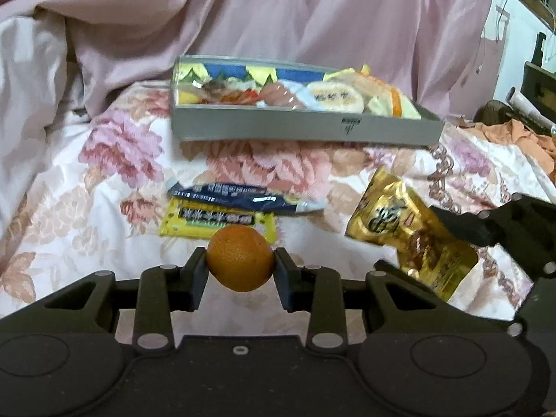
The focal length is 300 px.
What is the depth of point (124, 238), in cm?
25.7
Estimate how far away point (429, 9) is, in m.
0.571
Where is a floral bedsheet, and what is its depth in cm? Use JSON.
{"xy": [90, 214], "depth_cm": 27.0}
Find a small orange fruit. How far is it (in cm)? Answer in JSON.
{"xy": [240, 260], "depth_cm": 13.8}
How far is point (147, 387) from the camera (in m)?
0.044
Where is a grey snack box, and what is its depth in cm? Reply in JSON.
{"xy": [202, 122], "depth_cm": 27.1}
